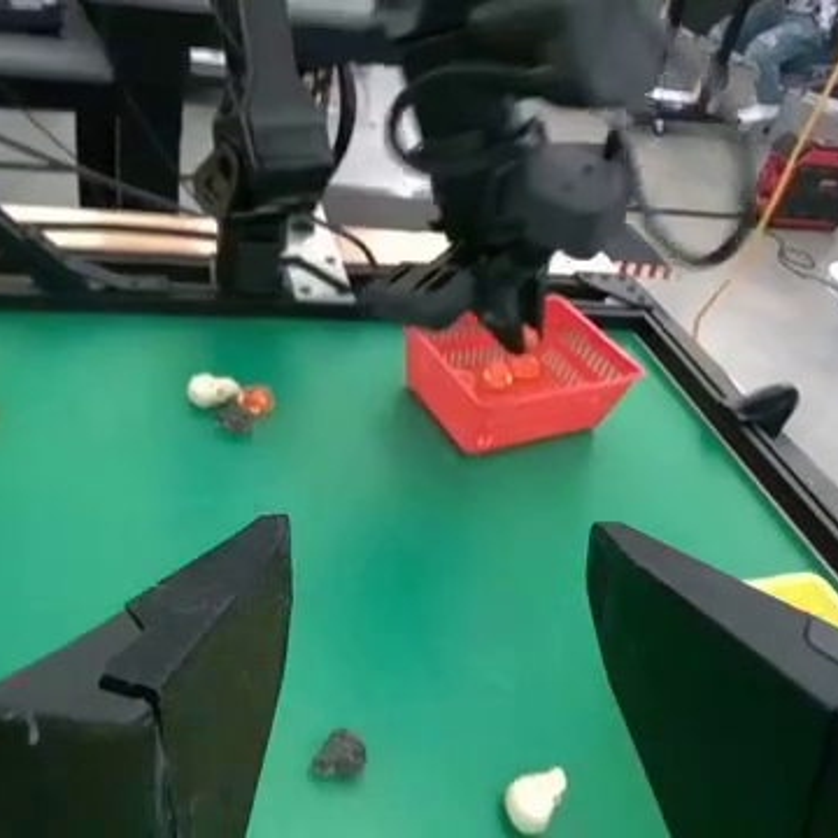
- How much approach distance remains between the fingertips and the small black trinket at x=336, y=753, in cm?
= 17.1
- To aim at the small black trinket at x=336, y=753, must I shift up or down in what my camera sees?
= down
- State whether the small black trinket at x=336, y=753 appears left or right of the gripper.
= left
